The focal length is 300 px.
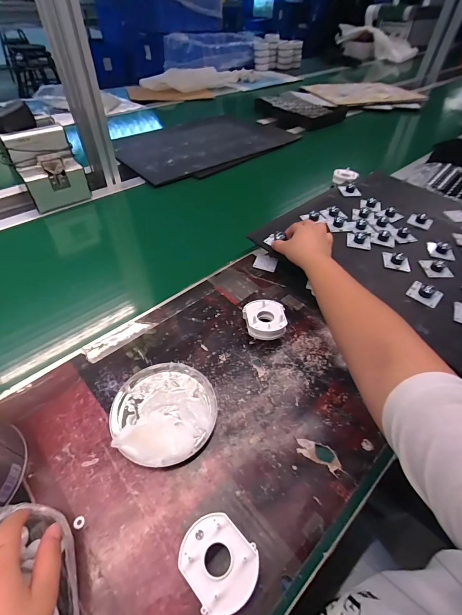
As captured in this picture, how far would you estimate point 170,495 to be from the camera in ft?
1.07

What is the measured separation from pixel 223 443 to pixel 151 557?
0.413 feet

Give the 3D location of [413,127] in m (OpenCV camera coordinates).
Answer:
(1.169, -1.158, 1.932)

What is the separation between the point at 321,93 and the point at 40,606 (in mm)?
1855

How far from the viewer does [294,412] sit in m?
0.39

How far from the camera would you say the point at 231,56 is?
1729 mm

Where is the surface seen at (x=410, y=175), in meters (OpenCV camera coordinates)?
(0.505, -0.373, 0.847)

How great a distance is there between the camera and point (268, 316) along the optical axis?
470 millimetres

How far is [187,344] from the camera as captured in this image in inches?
17.98

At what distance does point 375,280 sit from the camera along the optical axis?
0.52m

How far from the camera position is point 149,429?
13.60 inches

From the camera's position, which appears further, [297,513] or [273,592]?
[297,513]

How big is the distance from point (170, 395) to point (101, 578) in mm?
185

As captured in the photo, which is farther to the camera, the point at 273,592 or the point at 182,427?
the point at 182,427

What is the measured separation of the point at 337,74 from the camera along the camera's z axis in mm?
2265

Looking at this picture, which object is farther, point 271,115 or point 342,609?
point 271,115

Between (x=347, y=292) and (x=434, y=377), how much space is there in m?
0.14

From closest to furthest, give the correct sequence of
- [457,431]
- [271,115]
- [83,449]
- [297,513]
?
[457,431]
[297,513]
[83,449]
[271,115]

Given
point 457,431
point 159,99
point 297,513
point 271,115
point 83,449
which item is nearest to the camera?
point 457,431

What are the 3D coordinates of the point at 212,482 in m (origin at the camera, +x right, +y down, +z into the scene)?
(-0.020, 0.195, 0.336)

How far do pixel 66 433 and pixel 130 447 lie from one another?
0.09m

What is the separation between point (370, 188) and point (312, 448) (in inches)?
30.22

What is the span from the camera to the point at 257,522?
31.3 cm
